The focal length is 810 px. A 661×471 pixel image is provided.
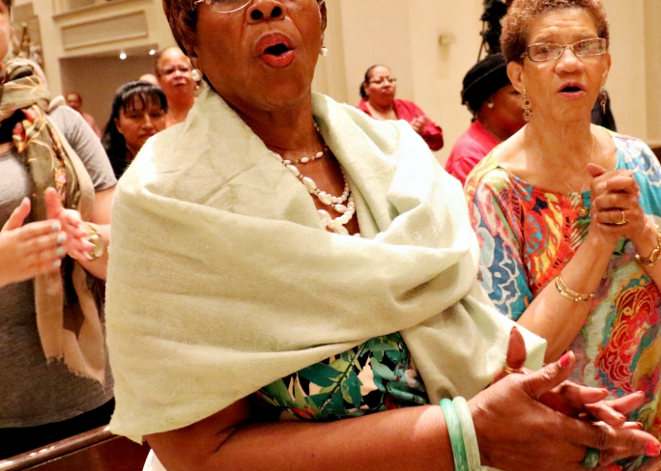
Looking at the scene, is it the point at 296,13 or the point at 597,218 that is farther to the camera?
the point at 597,218

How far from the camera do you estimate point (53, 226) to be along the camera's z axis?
157cm

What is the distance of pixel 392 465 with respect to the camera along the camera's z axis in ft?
3.03

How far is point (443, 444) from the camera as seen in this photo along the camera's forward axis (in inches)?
36.1

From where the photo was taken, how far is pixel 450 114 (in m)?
7.07

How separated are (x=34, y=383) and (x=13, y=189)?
415 millimetres

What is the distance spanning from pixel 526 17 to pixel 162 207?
107cm

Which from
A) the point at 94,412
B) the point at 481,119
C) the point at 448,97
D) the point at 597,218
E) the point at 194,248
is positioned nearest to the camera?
the point at 194,248

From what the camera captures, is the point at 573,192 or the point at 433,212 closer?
the point at 433,212

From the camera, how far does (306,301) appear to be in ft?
3.13

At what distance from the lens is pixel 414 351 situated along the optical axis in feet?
3.34

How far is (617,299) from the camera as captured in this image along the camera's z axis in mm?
1590

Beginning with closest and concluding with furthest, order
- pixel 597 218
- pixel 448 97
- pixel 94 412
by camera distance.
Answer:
1. pixel 597 218
2. pixel 94 412
3. pixel 448 97

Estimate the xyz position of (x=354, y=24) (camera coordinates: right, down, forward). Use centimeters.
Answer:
(17, -151, 579)

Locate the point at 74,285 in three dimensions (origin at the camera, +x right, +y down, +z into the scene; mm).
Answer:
(-584, 114, 1846)

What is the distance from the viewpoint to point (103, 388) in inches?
73.2

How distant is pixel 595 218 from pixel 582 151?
219mm

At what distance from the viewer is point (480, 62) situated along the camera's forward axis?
2.54 m

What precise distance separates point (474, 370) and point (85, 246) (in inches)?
35.6

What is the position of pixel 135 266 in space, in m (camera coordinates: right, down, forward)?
(-0.23, 0.04, 0.94)

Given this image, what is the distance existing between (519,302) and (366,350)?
0.65 m

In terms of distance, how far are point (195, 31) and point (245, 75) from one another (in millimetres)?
104

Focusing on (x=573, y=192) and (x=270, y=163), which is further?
(x=573, y=192)
